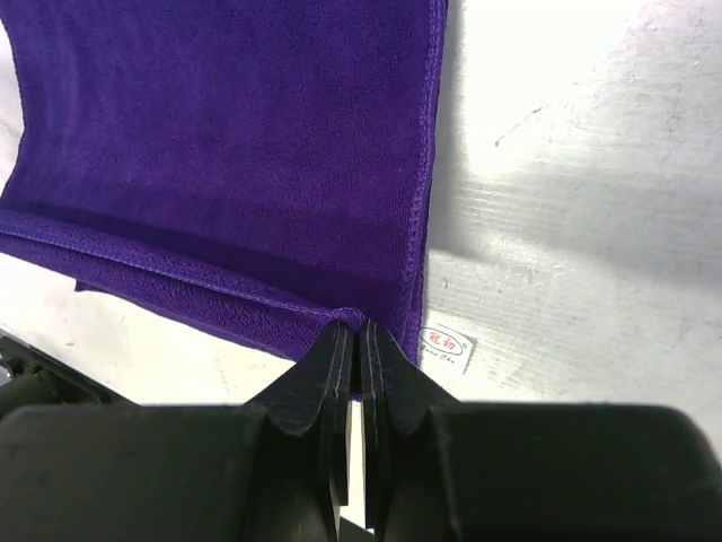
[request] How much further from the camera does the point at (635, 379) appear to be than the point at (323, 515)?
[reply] Around 12.1 centimetres deeper.
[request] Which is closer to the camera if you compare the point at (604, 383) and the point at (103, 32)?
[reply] The point at (604, 383), it seems.
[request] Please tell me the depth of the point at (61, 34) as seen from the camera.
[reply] The depth is 26.9 centimetres.
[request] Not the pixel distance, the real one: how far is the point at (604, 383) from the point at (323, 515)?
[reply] Somewhere around 17.1 centimetres.
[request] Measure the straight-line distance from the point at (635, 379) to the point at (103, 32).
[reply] Roughly 32.8 centimetres.
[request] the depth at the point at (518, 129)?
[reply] About 16.9 centimetres from the camera.
